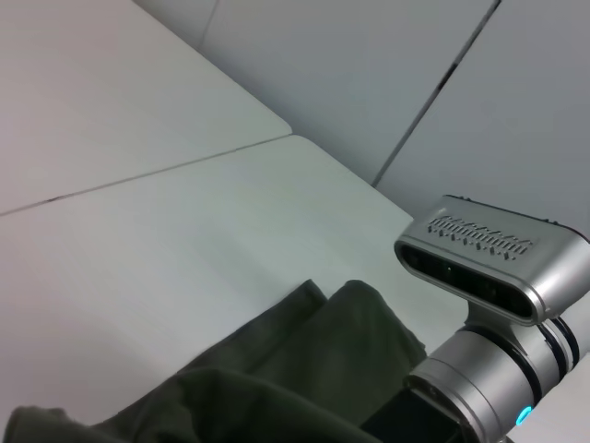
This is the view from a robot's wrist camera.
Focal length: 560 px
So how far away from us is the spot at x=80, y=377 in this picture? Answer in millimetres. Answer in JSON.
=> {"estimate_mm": 376}
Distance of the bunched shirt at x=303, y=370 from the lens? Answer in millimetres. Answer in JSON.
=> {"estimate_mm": 474}
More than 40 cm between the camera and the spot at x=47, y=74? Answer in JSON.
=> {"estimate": true}
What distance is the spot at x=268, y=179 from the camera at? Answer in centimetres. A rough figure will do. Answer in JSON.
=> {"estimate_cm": 72}
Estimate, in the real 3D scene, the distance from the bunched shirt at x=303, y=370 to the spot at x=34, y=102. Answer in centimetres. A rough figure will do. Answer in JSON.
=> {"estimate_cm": 40}
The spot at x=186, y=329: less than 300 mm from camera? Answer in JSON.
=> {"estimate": false}
